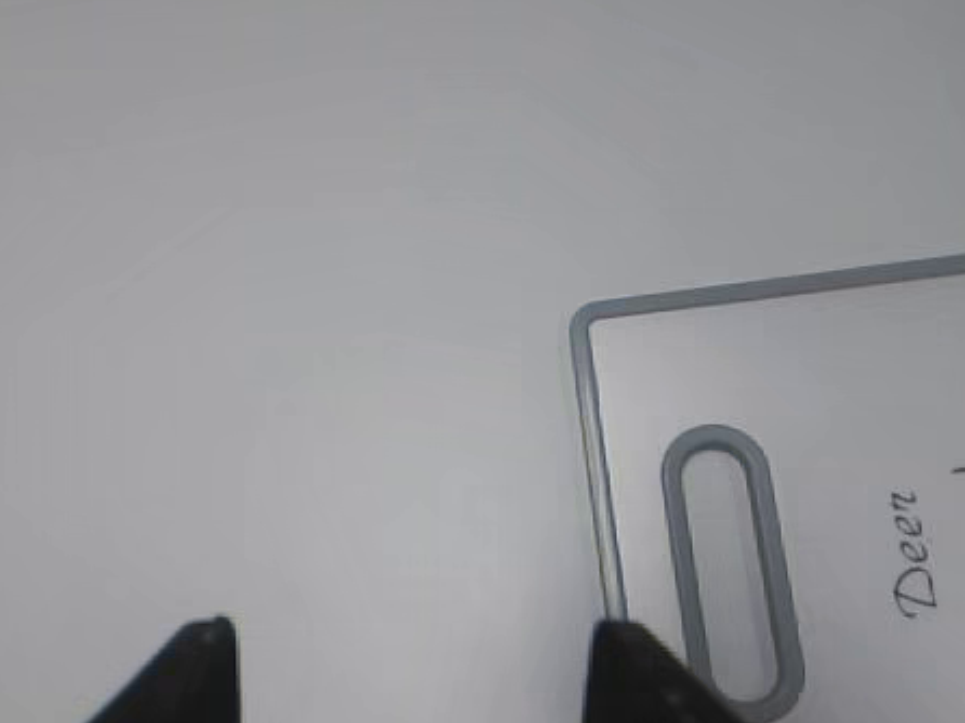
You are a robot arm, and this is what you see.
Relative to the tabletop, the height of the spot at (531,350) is 0.0 centimeters.
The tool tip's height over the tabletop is 30.4 centimeters.
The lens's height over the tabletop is 42.7 centimeters.
